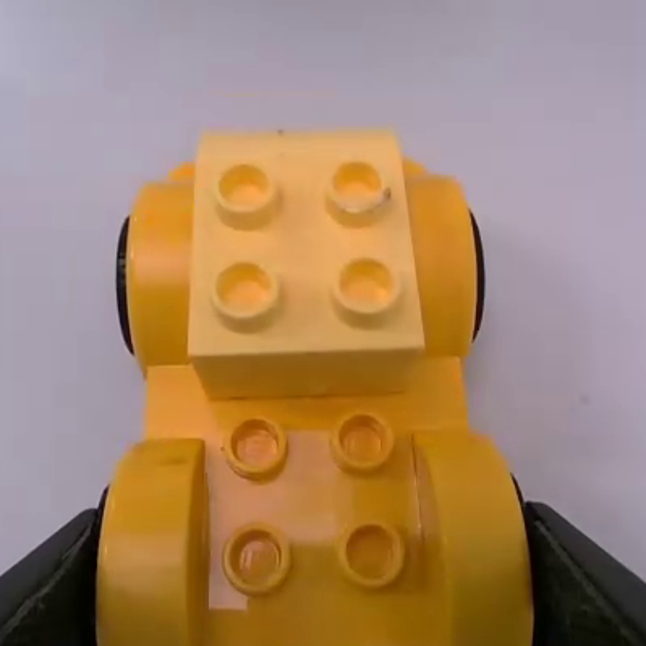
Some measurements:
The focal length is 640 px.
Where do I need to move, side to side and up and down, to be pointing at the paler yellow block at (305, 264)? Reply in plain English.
The offset is 2 millimetres left and 40 millimetres up.
